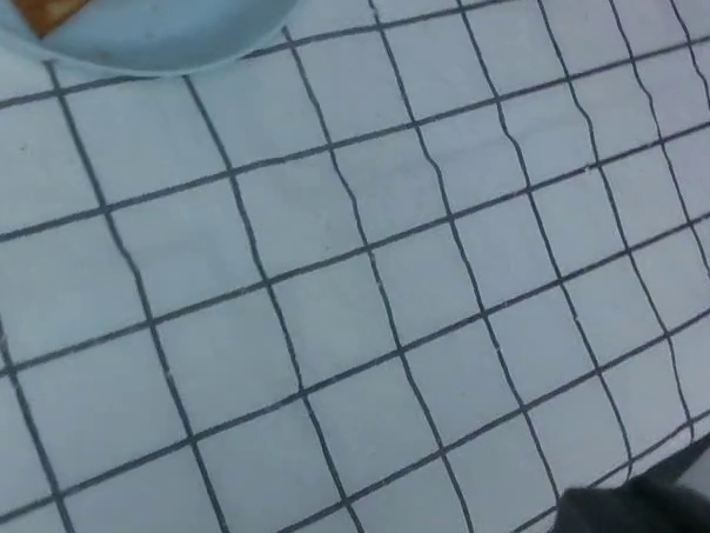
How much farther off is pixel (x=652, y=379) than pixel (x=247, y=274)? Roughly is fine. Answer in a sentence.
From the camera, pixel (x=652, y=379) is more distant than pixel (x=247, y=274) by 0.13 m.
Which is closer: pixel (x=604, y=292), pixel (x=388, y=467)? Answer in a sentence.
Between pixel (x=388, y=467) and pixel (x=604, y=292), the nearer to the camera turns out to be pixel (x=388, y=467).
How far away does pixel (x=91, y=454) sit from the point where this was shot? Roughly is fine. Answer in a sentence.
The distance from the camera to pixel (x=91, y=454) is 0.31 m.
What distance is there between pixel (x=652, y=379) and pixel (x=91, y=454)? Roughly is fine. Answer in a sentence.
The distance of pixel (x=652, y=379) from pixel (x=91, y=454) is about 0.28 m.
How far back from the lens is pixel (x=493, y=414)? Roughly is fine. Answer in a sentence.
Pixel (x=493, y=414) has a depth from the camera of 0.42 m.
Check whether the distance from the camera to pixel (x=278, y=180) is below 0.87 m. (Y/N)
Y
